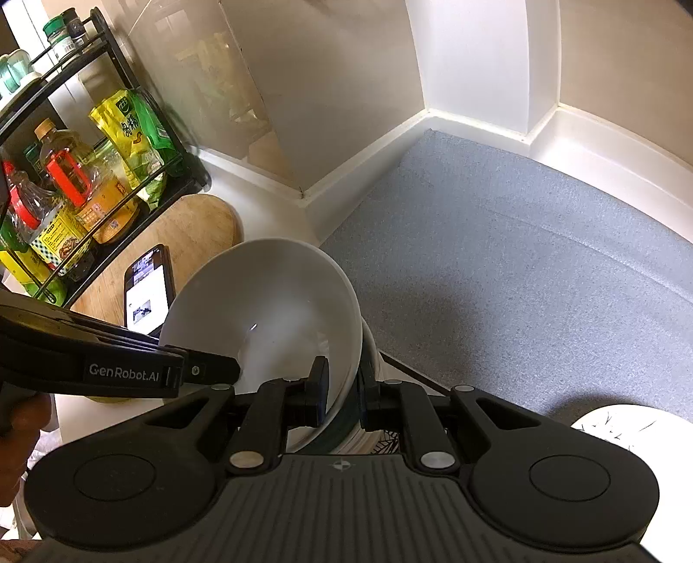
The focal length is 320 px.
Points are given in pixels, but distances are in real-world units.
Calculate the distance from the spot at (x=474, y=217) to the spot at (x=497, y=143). Just about 10.9cm.
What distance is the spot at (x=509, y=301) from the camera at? 24.2cm from the camera.
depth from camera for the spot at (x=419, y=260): Close to 29.0cm.
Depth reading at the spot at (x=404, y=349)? Close to 24.3cm.
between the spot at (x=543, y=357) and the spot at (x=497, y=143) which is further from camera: That's the spot at (x=497, y=143).
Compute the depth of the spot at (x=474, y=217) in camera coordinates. 30.1cm.
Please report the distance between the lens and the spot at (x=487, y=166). About 32.2cm from the camera.
